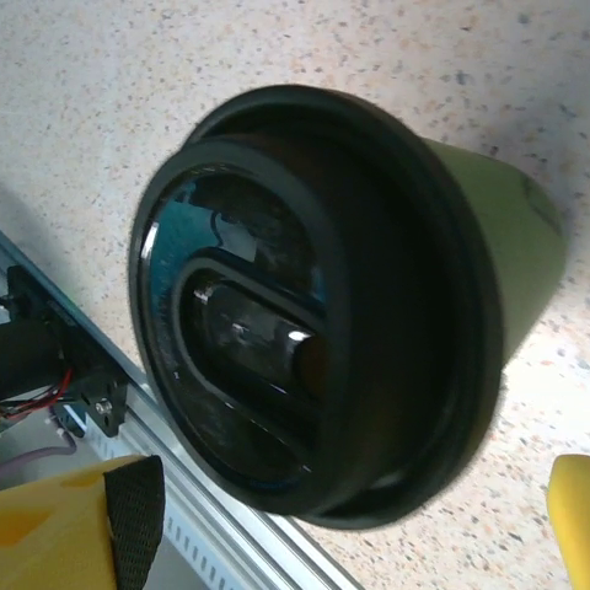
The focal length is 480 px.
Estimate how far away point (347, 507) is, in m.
0.091
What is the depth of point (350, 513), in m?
0.090
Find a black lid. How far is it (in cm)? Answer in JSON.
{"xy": [300, 251], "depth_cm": 7.7}
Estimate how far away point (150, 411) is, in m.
0.372
